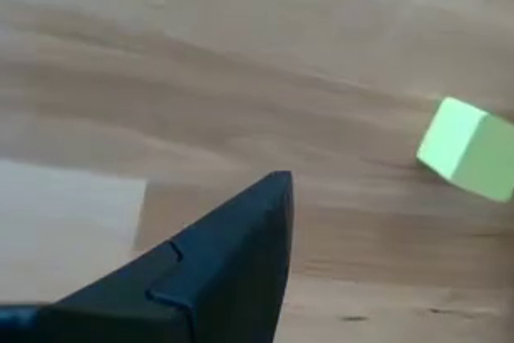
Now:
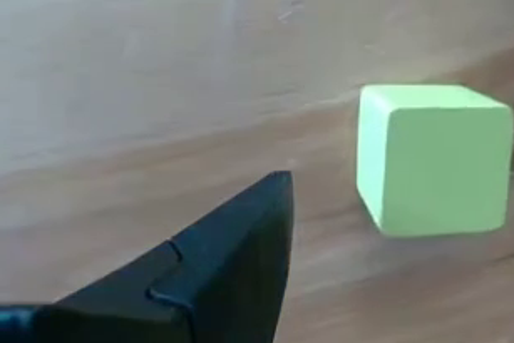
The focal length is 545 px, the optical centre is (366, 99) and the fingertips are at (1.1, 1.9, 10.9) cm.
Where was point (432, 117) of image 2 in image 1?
[499, 128]
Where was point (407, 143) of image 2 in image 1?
[483, 135]
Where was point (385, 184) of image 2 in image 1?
[463, 155]
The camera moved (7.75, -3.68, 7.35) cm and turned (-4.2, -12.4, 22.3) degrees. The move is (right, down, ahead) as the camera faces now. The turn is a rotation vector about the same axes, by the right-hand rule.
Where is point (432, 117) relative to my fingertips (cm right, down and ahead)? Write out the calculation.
In image 1: (499, 128)
Lens distortion: small
Without the rotation = (499, 128) rotated by (4.2, 12.4, -22.3) degrees = (624, 8)
Disparity in x = 624 - 432 = 192 px
Pixels from centre = 624 - 366 = 258 px
Depth = (focal length · move right - pixels from centre · move ahead) / disparity = (545 · 7.75 - 258 · 7.35) / 192 = (4223.75 - 1896.3) / 192 = 2327.45 / 192 = 12.1 cm
Right of the camera = (x - centre x) · depth / focal length = (432 - 366) · 12.1 / 545 = 1.5 cm
Down from the camera = (y - centre y) · depth / focal length = (117 - 99) · 12.1 / 545 = 0.4 cm
Offset = (right, down, depth) - fingertips = (1.5, 0.4, 12.1) - (1.1, 1.9, 10.9) = (0.4, -1.5, 1.2) cm
If I closed now, would that point be between the fingertips? no
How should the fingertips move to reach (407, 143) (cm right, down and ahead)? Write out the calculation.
In image 1: (483, 135)
Lens distortion: small
Without the rotation = (483, 135) rotated by (4.2, 12.4, -22.3) degrees = (609, 22)
Disparity in x = 609 - 407 = 202 px
Pixels from centre = 609 - 366 = 243 px
Depth = (focal length · move right - pixels from centre · move ahead) / disparity = (545 · 7.75 - 243 · 7.35) / 202 = (4223.75 - 1786.05) / 202 = 2437.7 / 202 = 12.1 cm
Right of the camera = (x - centre x) · depth / focal length = (407 - 366) · 12.1 / 545 = 0.9 cm
Down from the camera = (y - centre y) · depth / focal length = (143 - 99) · 12.1 / 545 = 1.0 cm
Offset = (right, down, depth) - fingertips = (0.9, 1.0, 12.1) - (1.1, 1.9, 10.9) = (-0.2, -0.9, 1.2) cm
If I closed now, would that point be between the fingertips? maybe
